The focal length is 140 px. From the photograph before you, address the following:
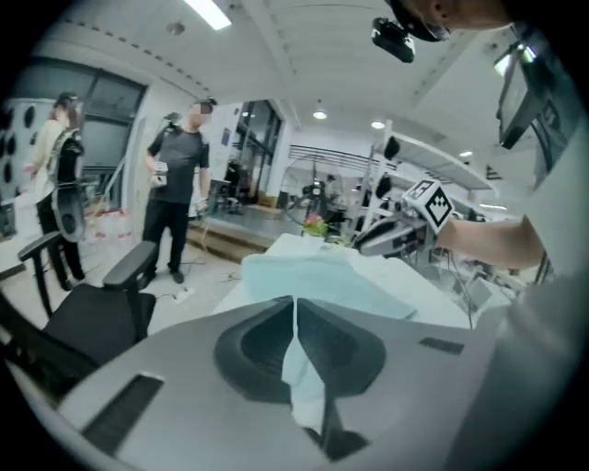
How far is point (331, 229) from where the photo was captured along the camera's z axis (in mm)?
3133

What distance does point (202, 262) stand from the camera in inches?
59.76

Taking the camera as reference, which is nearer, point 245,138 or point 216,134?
point 216,134

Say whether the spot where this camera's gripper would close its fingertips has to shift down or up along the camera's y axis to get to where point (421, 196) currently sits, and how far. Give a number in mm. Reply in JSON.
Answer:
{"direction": "up", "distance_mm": 117}

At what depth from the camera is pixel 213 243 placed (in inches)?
73.74

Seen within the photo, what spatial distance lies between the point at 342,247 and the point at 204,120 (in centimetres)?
136.7

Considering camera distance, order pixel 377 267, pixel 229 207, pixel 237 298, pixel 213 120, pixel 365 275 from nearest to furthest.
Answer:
pixel 237 298 < pixel 365 275 < pixel 377 267 < pixel 213 120 < pixel 229 207

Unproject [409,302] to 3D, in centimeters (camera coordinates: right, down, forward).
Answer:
(33.9, 20.6, 31.2)

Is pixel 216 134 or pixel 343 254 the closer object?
pixel 343 254

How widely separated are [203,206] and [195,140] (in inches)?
21.99

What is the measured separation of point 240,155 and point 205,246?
3640 millimetres

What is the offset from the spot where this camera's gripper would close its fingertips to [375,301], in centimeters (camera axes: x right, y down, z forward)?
(20.3, 12.6, 19.8)

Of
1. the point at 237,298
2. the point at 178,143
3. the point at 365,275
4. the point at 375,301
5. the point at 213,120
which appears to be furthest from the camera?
the point at 213,120

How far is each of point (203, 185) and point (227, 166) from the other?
2910 millimetres

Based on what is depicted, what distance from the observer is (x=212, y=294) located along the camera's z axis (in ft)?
3.63

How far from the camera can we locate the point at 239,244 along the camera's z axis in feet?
6.61

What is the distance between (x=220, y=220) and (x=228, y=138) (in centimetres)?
229.3

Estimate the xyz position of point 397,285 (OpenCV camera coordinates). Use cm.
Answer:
(35.7, 18.6, 40.2)

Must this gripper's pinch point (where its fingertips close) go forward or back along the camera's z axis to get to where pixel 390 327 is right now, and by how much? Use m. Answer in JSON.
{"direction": "back", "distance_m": 0.056}

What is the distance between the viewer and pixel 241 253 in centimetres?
181.1

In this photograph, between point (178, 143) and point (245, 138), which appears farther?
point (245, 138)

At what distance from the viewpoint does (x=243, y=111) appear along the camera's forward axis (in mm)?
3437

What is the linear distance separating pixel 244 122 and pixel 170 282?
487.1 cm

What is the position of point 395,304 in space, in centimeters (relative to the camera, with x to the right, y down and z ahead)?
(27.1, 19.4, 30.1)

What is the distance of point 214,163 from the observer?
2.88m

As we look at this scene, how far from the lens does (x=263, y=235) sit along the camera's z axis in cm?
232.2

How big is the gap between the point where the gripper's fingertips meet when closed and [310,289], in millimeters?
223
